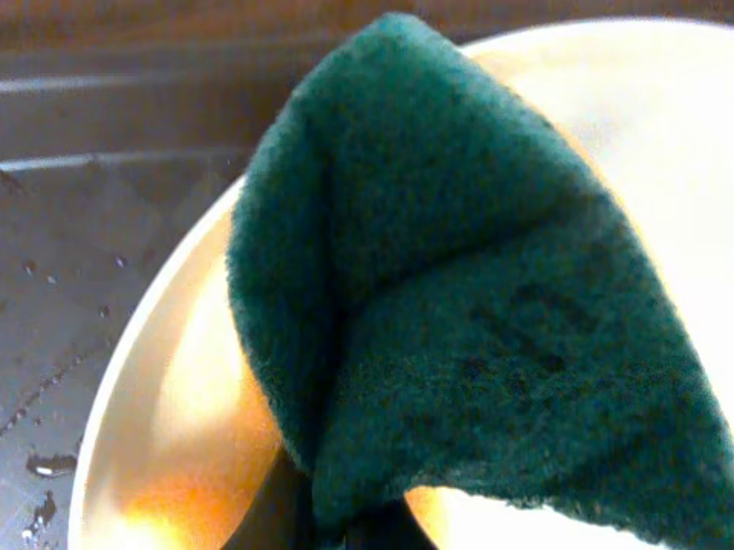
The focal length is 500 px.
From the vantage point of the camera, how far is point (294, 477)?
70mm

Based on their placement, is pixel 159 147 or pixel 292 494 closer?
pixel 292 494

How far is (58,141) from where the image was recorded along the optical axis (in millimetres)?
89

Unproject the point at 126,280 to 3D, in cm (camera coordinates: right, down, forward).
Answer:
(-4.7, 0.1, 9.4)

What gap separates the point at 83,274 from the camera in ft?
0.30

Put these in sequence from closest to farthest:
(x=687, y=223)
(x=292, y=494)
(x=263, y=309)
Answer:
(x=292, y=494)
(x=263, y=309)
(x=687, y=223)

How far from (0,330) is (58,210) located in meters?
0.03

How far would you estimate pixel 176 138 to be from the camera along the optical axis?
0.306 ft

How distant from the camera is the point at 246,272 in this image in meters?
0.09

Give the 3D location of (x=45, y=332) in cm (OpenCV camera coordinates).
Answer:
(-6.3, 1.1, 9.3)

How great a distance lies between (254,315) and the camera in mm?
87

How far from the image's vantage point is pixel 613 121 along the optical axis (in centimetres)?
10.3

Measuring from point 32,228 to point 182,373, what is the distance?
4.0cm

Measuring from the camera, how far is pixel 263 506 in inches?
2.54

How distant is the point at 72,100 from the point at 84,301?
0.04 meters

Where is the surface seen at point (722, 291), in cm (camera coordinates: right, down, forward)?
(8.3, 0.4, 12.1)

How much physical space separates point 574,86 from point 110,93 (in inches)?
3.48

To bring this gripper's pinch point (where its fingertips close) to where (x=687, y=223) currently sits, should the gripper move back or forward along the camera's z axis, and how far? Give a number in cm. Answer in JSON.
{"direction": "forward", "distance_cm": 2.1}

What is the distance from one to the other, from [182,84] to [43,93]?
25 mm

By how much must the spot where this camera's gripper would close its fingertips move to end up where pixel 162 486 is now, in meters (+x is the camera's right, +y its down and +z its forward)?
(-0.035, 0.010, 0.005)

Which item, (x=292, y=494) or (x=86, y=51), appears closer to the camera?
(x=292, y=494)

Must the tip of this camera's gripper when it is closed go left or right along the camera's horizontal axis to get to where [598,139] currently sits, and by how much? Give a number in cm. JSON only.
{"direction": "right", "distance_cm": 5.5}

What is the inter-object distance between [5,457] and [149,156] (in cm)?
6.8

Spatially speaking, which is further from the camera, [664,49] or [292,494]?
[664,49]

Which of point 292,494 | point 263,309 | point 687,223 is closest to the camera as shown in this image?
point 292,494

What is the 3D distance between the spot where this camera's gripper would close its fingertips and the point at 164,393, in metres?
0.04

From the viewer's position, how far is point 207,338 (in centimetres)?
9.8
